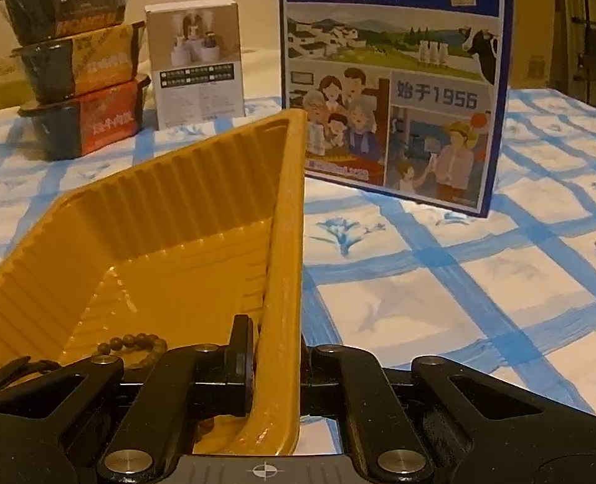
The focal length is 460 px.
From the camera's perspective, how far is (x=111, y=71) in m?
0.580

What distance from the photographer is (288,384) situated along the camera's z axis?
0.096 metres

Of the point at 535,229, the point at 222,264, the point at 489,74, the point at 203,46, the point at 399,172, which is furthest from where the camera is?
the point at 203,46

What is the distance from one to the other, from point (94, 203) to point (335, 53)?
0.260 meters

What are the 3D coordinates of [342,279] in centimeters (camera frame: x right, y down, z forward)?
(3.3, 2.7, 34.0)

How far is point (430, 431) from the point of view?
0.245 feet

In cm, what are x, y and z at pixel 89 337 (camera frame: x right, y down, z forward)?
(-12.1, 5.7, 25.0)

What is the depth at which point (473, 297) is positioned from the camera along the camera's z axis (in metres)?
0.315

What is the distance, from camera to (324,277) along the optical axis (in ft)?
1.121

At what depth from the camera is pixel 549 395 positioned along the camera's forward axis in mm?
232

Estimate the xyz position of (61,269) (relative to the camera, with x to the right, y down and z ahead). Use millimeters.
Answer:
(-151, 19, 271)

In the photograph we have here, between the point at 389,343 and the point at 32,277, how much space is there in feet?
0.725

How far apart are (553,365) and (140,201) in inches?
11.52

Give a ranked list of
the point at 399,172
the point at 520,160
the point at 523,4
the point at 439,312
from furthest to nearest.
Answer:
1. the point at 523,4
2. the point at 520,160
3. the point at 399,172
4. the point at 439,312

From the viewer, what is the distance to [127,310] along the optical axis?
0.266 meters

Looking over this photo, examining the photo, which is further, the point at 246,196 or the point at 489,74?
the point at 489,74

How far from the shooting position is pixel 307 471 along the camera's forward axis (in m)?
0.057

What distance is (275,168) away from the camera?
0.290 meters

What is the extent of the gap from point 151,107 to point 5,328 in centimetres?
59.5

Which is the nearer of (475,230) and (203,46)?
(475,230)

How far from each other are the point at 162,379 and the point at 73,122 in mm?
576

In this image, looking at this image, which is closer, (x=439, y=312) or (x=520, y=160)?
(x=439, y=312)

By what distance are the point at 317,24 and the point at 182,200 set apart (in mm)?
229
